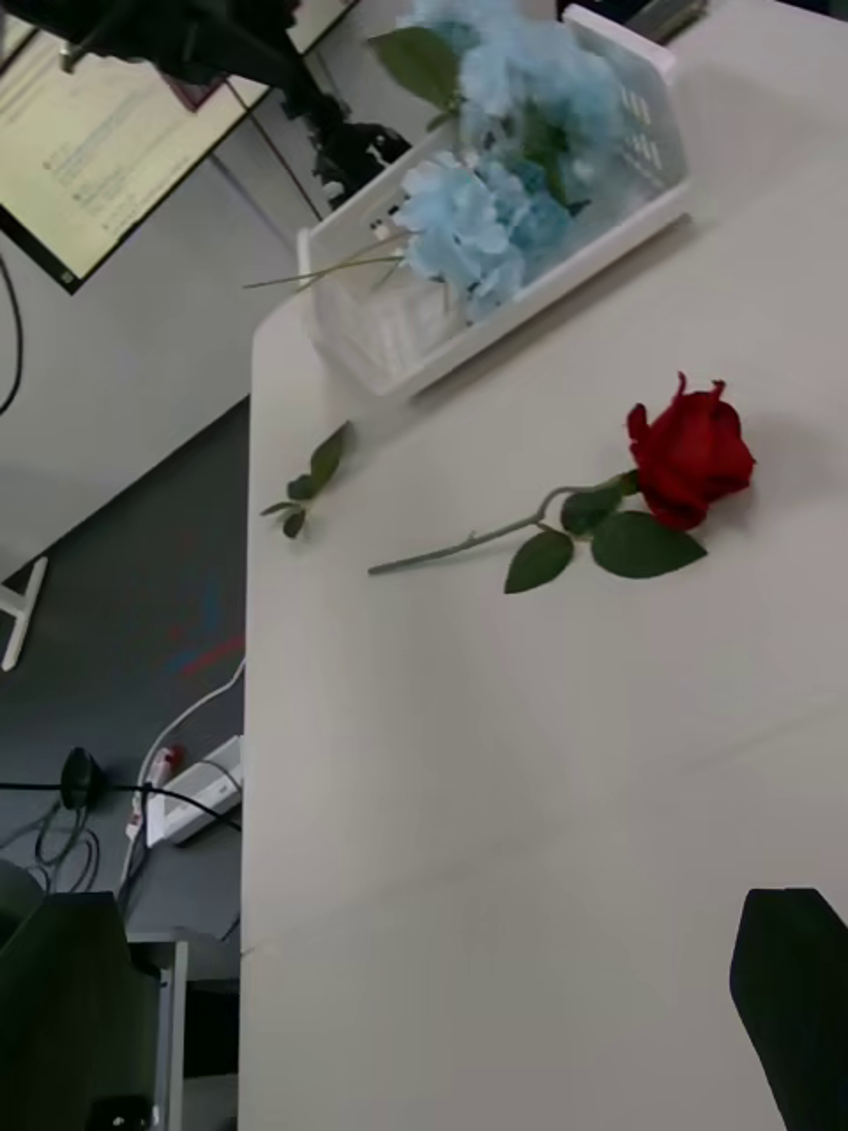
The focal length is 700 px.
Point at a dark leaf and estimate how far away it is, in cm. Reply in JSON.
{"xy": [628, 543], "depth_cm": 46.0}
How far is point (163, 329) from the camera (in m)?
2.446
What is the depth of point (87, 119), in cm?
164.2
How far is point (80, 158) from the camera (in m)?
1.663
